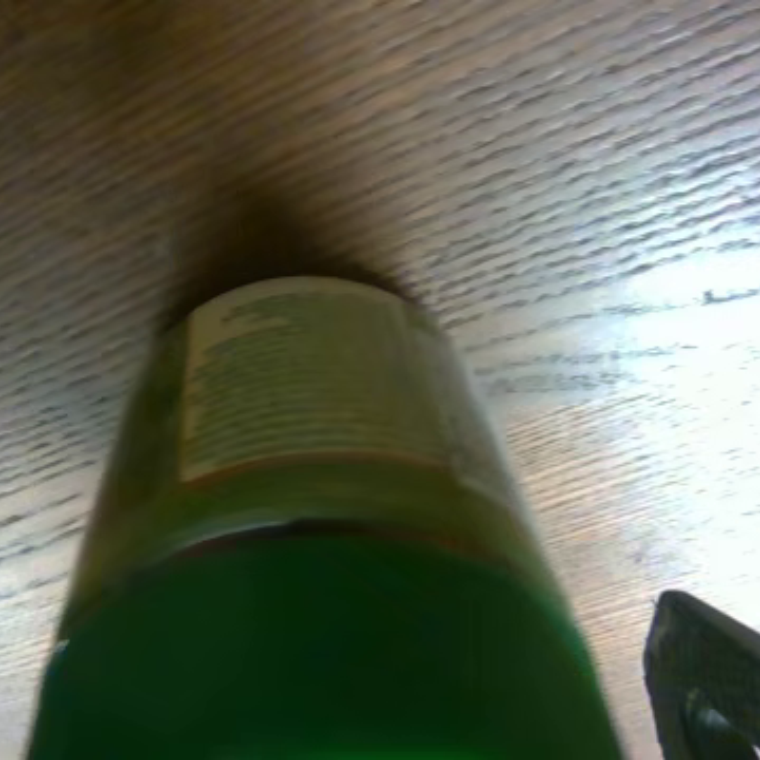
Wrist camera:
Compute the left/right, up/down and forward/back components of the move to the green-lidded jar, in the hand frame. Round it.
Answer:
Right: 0in, up: 1in, back: 1in.
